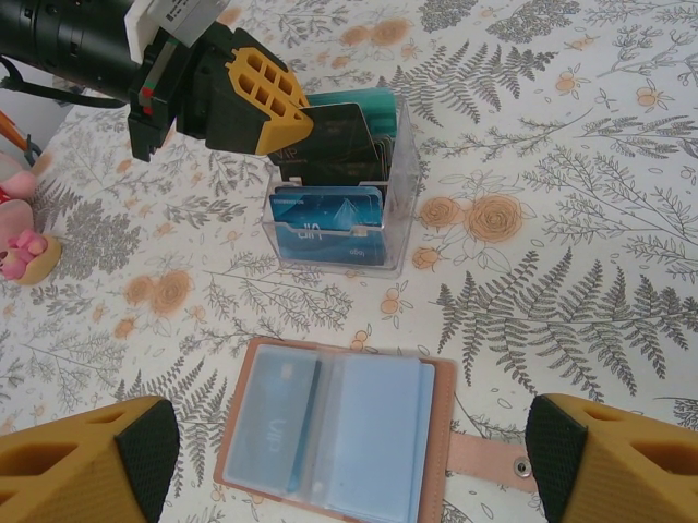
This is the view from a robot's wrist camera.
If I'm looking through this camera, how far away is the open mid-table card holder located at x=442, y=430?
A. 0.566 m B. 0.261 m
B.
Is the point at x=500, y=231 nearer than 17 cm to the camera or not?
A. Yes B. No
B.
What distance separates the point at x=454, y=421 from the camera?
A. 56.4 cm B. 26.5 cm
B.
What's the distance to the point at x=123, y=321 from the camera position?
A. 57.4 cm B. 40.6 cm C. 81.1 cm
B.
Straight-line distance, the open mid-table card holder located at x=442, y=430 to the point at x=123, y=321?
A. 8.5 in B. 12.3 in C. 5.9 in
B.
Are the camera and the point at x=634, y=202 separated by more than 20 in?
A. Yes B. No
B.
